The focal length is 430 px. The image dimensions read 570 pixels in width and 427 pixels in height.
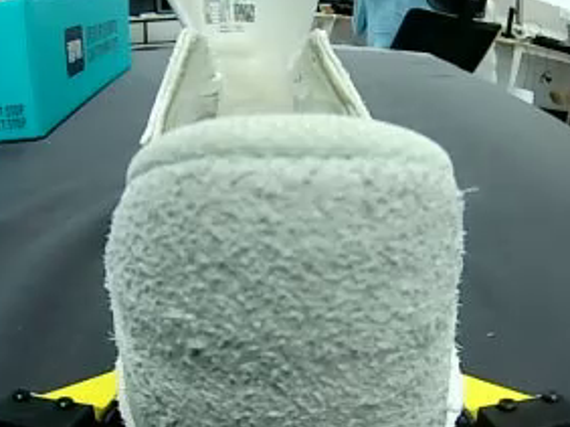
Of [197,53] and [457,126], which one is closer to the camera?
[197,53]

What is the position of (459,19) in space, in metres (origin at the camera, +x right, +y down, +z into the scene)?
(0.682, -0.758, 1.448)

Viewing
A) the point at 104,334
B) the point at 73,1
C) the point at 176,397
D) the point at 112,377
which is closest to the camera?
the point at 176,397

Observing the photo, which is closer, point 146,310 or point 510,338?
point 146,310

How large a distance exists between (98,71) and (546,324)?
0.56 metres

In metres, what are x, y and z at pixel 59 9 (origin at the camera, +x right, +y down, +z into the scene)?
(-0.238, -0.214, 0.367)

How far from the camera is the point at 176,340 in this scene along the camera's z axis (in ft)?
0.18

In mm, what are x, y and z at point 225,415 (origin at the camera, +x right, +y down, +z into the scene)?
(-8, 28, 54)

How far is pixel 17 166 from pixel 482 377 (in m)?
0.36

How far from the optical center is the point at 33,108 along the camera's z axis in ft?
1.12

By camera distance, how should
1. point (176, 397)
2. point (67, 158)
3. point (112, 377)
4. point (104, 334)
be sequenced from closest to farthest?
point (176, 397), point (112, 377), point (104, 334), point (67, 158)

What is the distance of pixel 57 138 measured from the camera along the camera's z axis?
1.186 ft

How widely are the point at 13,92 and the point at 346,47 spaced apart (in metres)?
0.75

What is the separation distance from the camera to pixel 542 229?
256mm

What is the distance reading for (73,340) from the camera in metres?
0.16

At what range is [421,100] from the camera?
20.96 inches

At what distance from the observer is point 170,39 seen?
9.386ft

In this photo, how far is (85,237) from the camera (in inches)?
8.81

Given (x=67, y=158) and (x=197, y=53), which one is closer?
(x=197, y=53)

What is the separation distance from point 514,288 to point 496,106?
43.7 centimetres

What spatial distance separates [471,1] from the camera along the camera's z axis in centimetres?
139.5

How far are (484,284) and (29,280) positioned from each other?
234 millimetres

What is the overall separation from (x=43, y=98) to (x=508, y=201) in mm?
421
